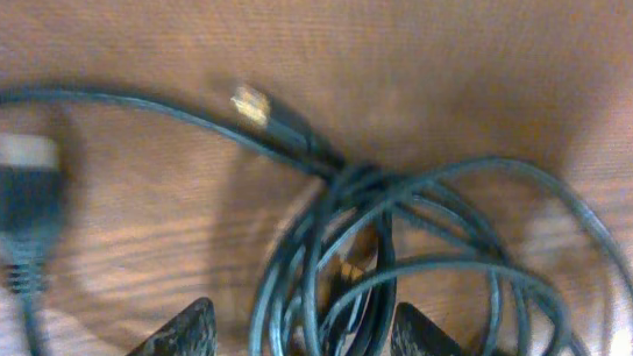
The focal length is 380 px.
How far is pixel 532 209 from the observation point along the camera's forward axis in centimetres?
21.1

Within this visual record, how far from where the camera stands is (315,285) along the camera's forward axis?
0.151m

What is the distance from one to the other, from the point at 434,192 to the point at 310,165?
0.063 m

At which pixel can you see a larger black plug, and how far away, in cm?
(20, 198), 13.5 cm

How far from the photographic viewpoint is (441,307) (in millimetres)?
195

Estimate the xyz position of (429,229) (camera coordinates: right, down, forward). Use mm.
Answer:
(56, 26, 187)

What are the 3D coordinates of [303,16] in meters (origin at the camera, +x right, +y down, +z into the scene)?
(-0.006, -0.071, 0.168)

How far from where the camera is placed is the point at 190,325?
75 millimetres

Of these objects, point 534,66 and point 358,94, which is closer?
point 358,94

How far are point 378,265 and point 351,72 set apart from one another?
3.53 inches

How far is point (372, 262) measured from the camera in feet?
0.591

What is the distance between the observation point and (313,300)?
0.490 ft

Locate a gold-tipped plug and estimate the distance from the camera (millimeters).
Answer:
(250, 102), 162 millimeters

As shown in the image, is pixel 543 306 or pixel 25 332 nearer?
pixel 25 332

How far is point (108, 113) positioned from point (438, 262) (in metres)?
0.158

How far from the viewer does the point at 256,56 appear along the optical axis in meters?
0.163

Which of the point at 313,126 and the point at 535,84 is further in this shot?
the point at 535,84

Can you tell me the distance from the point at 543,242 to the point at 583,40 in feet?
0.387

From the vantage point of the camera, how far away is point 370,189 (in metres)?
0.173
